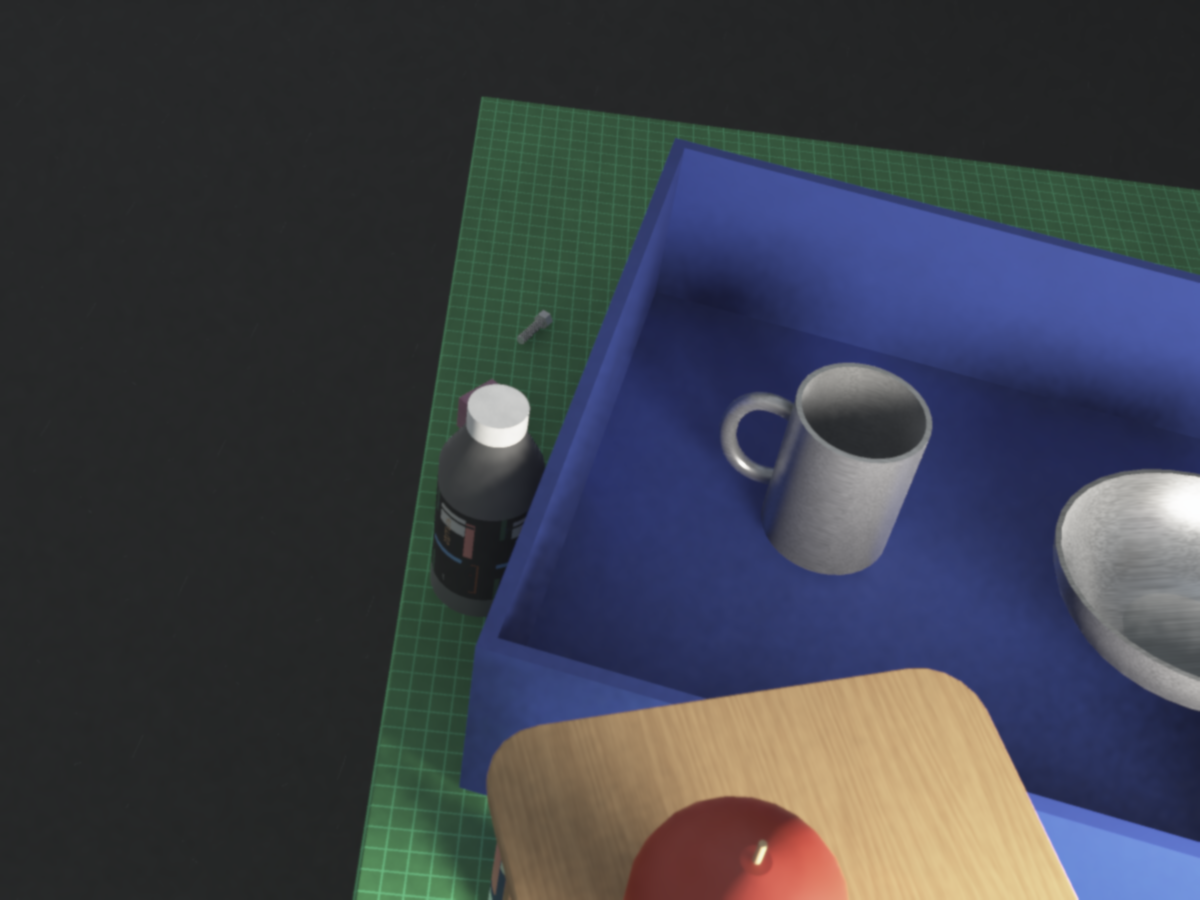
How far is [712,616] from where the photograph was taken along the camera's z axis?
87.2 centimetres

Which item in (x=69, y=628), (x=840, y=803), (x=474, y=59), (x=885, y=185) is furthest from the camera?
(x=474, y=59)

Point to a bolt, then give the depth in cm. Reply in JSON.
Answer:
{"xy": [535, 326], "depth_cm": 100.5}

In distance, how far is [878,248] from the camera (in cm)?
97.8

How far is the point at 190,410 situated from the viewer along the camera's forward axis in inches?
80.38

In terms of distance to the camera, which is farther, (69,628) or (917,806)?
(69,628)

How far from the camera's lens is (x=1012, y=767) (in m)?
0.59

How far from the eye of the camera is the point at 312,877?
163.2 cm

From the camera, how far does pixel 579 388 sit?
31.99 inches

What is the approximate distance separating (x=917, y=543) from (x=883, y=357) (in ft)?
0.51

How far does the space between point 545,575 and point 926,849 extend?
318mm

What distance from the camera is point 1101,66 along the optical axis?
9.445 feet

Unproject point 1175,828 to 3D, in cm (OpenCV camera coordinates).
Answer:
(29.6, 19.5, 81.7)

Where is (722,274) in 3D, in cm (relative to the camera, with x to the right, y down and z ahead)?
(7.9, -11.3, 102.3)

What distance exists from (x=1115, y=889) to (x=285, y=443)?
1.48 meters

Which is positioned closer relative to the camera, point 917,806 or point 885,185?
point 917,806

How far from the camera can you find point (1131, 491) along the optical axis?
2.875 feet

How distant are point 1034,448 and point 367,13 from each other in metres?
1.98
